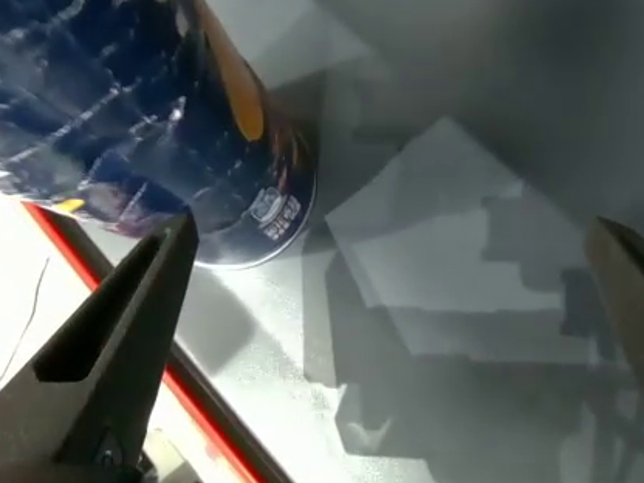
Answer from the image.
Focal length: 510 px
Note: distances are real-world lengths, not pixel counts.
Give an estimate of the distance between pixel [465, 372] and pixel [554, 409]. 3.5 cm.
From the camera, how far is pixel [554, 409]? 17.9 cm.
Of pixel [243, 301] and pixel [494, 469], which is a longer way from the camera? Pixel [243, 301].
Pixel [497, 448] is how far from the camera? 17.9 cm.
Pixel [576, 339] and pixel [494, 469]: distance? 5.7 cm.
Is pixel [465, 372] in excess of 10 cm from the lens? Yes.
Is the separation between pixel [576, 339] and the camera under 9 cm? No.
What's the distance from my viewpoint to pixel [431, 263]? 19.9 cm.
